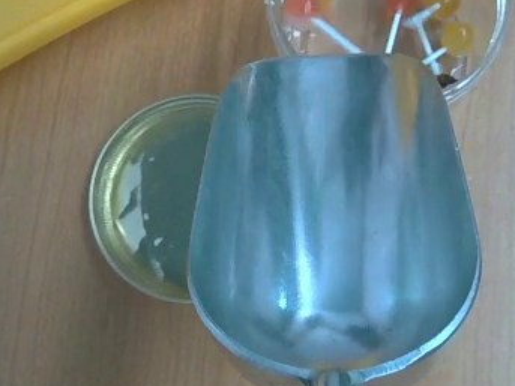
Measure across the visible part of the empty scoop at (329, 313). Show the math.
Actual size ≈ 4.8 cm
Opposite edges: (198, 313), (466, 313)
Apparent size = 466 - 198 = 268 px
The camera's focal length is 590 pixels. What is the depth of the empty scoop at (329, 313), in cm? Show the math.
Distance from the camera = focal length * actual size / apparent size = 590 * 4.8 / 268 = 10.6 cm
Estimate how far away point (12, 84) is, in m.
0.254
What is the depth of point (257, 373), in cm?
10.3
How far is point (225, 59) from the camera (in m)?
0.255
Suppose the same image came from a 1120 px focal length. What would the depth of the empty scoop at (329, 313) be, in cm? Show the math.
Distance from the camera = focal length * actual size / apparent size = 1120 * 4.8 / 268 = 20.1 cm
